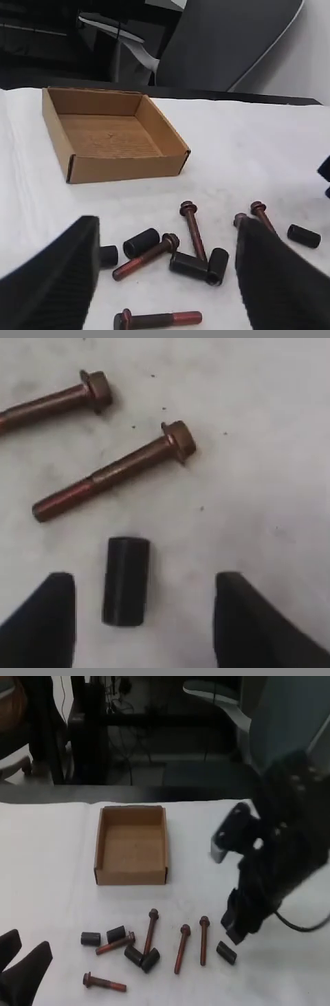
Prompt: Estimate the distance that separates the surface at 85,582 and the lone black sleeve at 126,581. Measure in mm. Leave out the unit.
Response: 24

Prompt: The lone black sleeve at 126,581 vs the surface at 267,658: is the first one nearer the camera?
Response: no

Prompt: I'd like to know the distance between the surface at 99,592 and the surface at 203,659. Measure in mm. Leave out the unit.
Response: 54

